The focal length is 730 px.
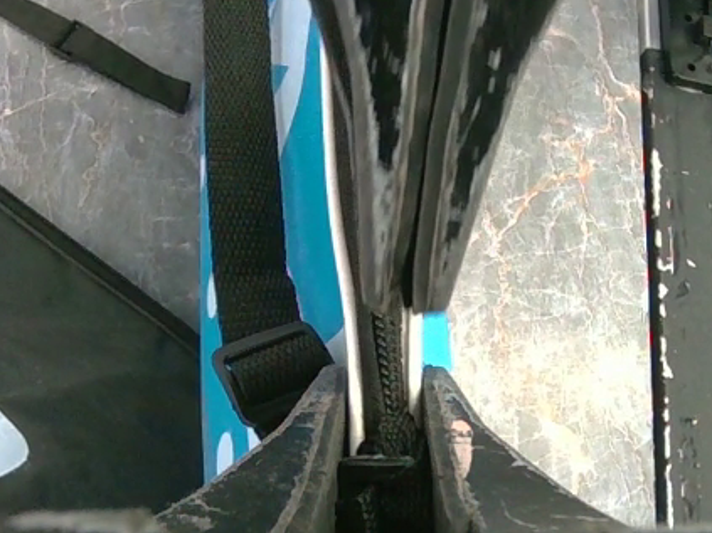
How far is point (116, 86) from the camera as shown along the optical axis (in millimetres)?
413

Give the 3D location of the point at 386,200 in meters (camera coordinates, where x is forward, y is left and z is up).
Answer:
(0.095, -0.004, 0.008)

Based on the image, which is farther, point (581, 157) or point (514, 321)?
point (581, 157)

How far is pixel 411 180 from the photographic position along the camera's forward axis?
9.4 centimetres

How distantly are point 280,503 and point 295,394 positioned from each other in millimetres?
71

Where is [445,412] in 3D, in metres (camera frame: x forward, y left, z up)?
(0.111, -0.014, -0.023)

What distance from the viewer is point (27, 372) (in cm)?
34.1

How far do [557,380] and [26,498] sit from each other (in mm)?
268

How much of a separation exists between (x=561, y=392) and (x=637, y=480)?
2.45 inches

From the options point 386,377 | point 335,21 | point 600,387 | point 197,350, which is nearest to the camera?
point 335,21

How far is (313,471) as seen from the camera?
0.301 ft

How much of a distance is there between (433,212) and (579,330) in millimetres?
338

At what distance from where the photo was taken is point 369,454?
97 millimetres

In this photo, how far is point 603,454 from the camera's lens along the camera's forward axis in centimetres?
38.8

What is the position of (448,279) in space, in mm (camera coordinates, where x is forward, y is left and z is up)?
(105, -13, -2)

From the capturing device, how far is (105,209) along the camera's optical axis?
388mm

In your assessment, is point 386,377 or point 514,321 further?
point 514,321

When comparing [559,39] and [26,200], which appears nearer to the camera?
[26,200]

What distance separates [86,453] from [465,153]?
0.958 ft

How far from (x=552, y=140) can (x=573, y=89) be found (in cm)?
4.2

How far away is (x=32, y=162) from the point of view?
0.390m

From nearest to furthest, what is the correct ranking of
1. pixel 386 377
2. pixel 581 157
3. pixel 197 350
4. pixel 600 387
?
pixel 386 377
pixel 197 350
pixel 600 387
pixel 581 157

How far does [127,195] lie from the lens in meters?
0.392
